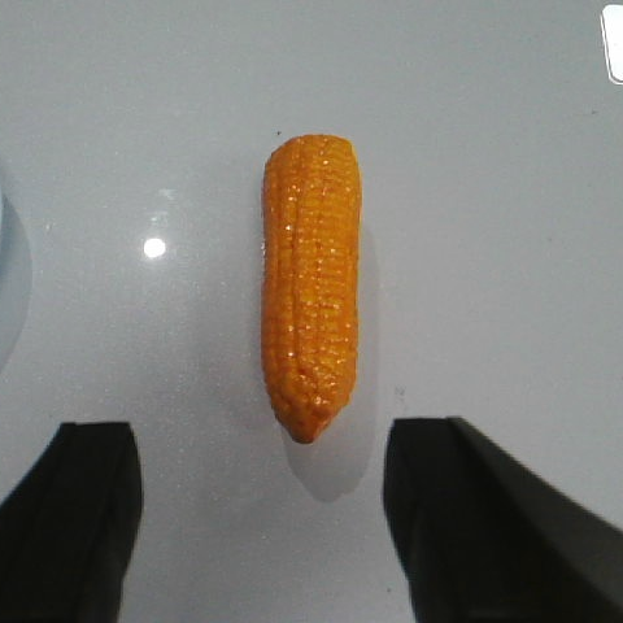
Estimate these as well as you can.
Do you know how wide the corn at (312,174) is? [millimeters] Format: JSON
=> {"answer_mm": 36}
Longest visible extent of the corn at (312,174)? [millimeters] Format: JSON
=> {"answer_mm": 131}
The corn at (312,174) is how far from the camera? [millimeters] Format: JSON
=> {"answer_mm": 268}
